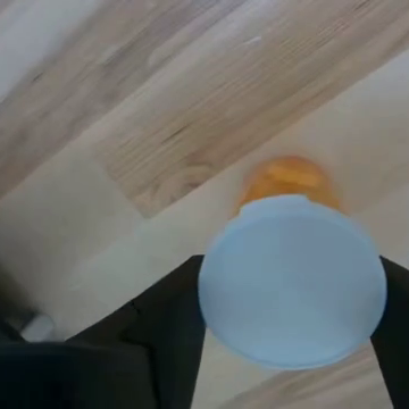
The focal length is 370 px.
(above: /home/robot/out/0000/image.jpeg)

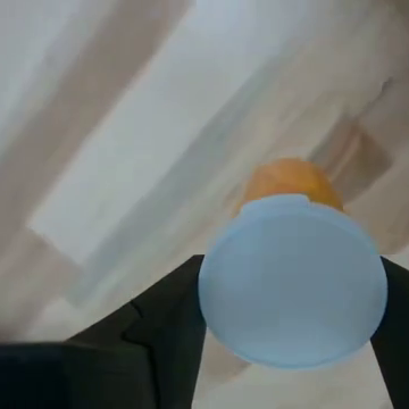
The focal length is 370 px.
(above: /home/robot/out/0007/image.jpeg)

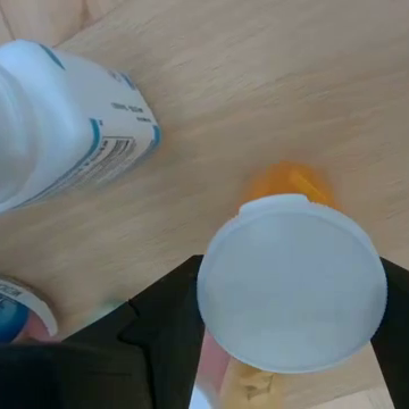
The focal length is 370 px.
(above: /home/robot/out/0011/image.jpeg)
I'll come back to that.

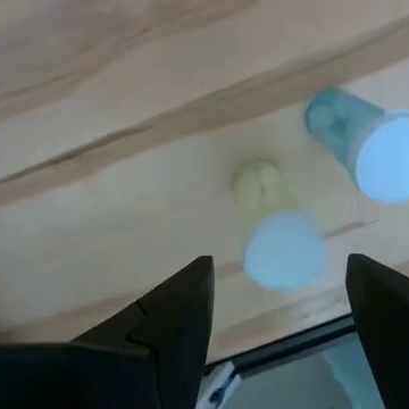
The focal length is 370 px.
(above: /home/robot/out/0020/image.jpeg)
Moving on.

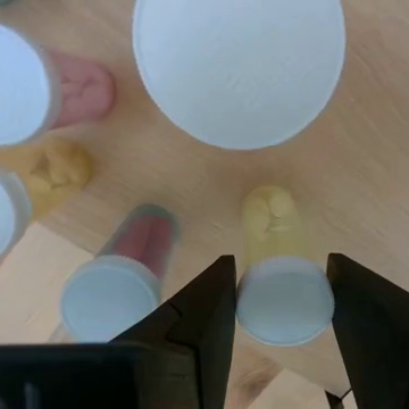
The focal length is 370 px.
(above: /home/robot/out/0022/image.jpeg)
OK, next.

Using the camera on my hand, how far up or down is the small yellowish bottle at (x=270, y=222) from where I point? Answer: 0.9 cm up in the wrist view.
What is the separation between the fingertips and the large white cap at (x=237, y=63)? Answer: The large white cap at (x=237, y=63) is 6.0 cm away.
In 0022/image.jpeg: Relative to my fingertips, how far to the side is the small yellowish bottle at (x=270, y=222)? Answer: It's 0.2 cm left.
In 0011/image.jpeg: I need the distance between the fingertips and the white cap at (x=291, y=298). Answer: Around 2.6 cm to the white cap at (x=291, y=298).
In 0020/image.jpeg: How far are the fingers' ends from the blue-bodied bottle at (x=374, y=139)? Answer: Approximately 4.6 cm.
